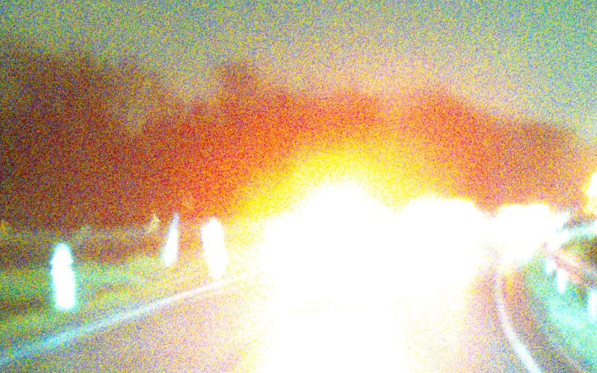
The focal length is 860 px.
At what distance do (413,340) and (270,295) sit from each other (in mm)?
2824

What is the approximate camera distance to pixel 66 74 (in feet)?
203

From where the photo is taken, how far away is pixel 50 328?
1059 cm

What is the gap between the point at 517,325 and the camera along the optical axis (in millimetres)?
10481

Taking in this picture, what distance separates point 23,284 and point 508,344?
10.5 m

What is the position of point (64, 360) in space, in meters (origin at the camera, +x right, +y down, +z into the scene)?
(-2.28, 1.63, 8.57)

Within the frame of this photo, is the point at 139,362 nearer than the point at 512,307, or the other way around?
the point at 139,362

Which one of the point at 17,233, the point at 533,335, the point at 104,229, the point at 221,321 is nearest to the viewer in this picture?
the point at 533,335

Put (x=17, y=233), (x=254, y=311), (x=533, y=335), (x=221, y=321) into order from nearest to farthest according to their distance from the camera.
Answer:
1. (x=533, y=335)
2. (x=221, y=321)
3. (x=254, y=311)
4. (x=17, y=233)

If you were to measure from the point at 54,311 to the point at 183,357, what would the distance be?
4.99 m

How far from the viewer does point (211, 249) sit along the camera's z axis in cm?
1935

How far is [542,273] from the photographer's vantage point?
17.2 meters

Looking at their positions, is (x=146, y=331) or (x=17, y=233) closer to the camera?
(x=146, y=331)

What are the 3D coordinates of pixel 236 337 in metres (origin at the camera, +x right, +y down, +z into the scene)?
(-0.71, 1.65, 9.91)

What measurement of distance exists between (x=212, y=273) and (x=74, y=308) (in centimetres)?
556

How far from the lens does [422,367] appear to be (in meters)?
7.98

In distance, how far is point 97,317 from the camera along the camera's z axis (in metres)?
11.8

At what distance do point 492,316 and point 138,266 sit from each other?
1064cm

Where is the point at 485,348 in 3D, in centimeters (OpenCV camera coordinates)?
(200, 165, 901)

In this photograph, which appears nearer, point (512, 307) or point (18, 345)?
point (18, 345)

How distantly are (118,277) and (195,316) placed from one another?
22.9 ft

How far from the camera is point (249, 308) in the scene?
12376 mm

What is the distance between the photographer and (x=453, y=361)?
8.29m
